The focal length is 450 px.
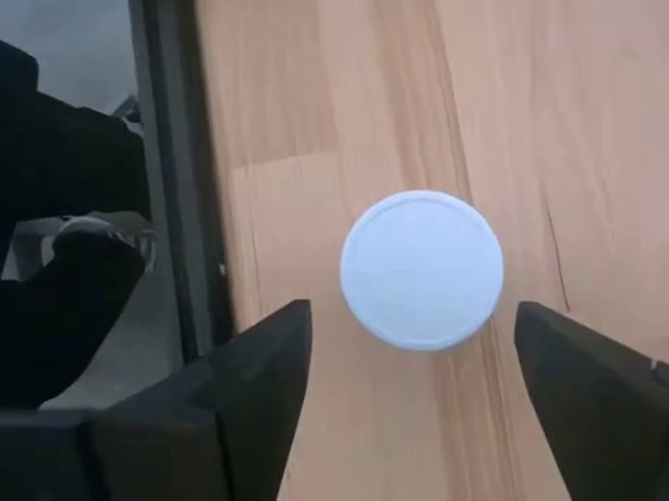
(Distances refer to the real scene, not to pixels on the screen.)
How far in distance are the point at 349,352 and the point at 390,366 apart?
0.053ft

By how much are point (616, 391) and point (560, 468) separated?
2.6cm

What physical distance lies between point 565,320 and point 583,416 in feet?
0.066

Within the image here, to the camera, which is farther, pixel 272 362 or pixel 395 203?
pixel 395 203

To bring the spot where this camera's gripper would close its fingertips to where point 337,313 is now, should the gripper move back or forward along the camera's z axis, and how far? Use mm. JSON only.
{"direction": "forward", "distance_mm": 64}

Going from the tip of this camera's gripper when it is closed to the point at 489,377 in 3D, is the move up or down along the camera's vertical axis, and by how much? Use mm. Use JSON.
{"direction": "down", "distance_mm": 27}

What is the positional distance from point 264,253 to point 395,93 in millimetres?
80

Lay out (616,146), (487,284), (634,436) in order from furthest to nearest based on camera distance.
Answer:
(616,146) → (487,284) → (634,436)

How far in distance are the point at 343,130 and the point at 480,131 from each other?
0.052 meters

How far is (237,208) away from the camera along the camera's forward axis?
184 millimetres

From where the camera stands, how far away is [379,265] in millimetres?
99

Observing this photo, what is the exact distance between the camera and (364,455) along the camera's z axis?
166 mm

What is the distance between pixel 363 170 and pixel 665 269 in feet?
0.376

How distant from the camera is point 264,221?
181mm

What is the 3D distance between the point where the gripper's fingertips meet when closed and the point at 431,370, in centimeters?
6.3

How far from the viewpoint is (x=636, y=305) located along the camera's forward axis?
6.01 inches

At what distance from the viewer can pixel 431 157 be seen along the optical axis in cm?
17.1

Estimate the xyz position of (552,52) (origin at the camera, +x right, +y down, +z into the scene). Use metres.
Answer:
(0.082, -0.075, 0.166)

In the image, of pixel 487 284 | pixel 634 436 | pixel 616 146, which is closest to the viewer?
pixel 634 436

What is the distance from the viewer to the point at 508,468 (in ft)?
0.511

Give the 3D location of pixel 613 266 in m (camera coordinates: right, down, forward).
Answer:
(0.100, 0.006, 0.155)

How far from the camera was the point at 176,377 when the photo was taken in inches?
2.77

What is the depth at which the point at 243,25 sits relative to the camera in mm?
191

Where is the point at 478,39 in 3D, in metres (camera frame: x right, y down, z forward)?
(0.056, -0.081, 0.172)

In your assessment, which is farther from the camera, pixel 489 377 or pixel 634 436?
pixel 489 377

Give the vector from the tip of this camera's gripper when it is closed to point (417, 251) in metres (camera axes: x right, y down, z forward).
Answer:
(-0.001, -0.019, -0.010)
